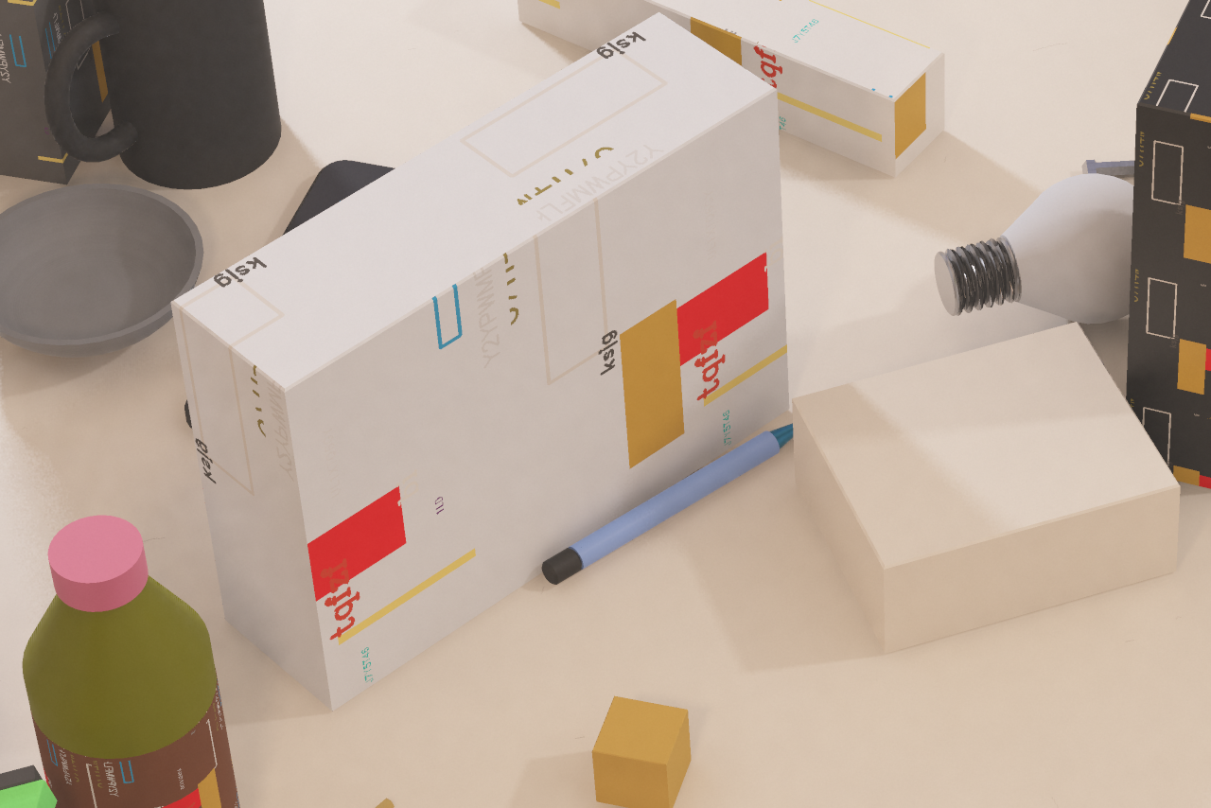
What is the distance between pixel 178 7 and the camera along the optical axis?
1.65 meters

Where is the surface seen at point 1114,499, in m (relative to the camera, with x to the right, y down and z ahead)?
(0.179, 0.033, 1.492)

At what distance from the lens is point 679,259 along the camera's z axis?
1.50m

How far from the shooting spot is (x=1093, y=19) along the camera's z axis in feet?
5.77

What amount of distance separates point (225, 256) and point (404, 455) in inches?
9.97

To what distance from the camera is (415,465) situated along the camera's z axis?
1.46 meters

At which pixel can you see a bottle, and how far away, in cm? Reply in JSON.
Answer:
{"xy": [124, 682], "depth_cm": 134.7}

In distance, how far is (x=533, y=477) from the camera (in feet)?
4.95

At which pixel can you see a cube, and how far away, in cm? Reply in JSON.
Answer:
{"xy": [641, 754], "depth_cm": 144.2}

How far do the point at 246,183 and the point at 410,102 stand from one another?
0.08 meters

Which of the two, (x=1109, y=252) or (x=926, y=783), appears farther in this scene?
(x=1109, y=252)

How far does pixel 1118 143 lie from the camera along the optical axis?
66.92 inches

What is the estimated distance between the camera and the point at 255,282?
143.2 centimetres

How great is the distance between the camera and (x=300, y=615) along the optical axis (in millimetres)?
1478

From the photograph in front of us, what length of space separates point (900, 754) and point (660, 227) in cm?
20.1

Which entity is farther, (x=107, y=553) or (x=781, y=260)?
(x=781, y=260)

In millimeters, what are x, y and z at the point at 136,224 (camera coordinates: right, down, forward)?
(-185, -71, 1677)

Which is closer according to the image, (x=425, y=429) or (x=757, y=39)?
(x=425, y=429)

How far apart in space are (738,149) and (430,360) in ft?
0.46
